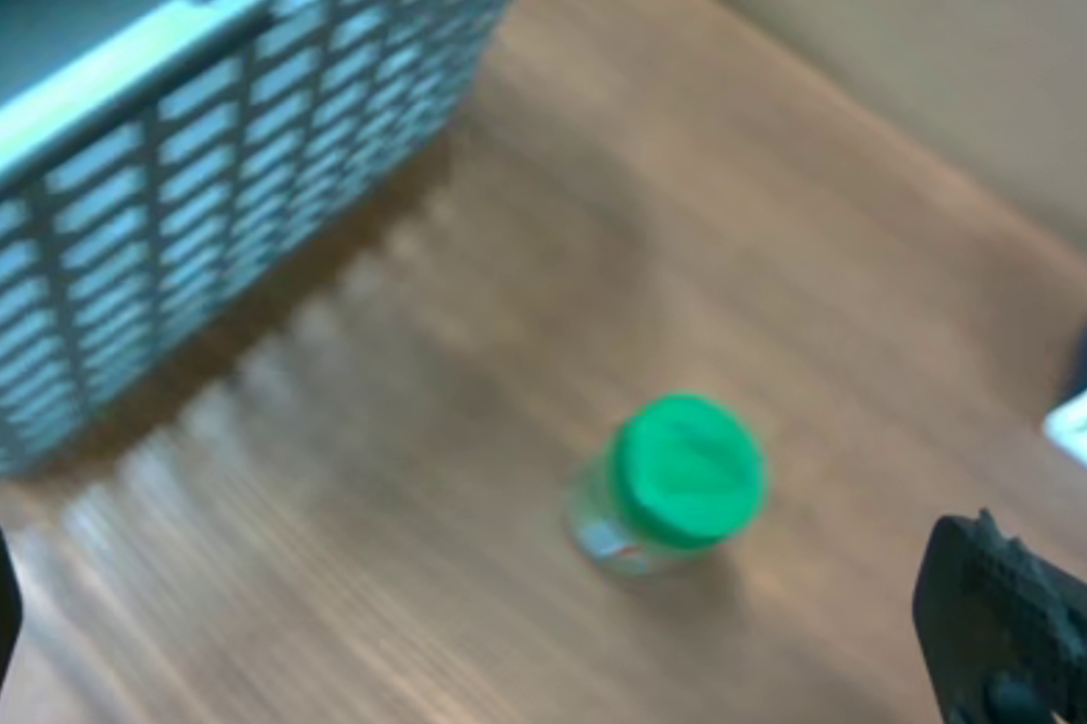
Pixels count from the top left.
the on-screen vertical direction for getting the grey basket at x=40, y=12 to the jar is down
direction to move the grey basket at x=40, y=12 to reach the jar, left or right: right
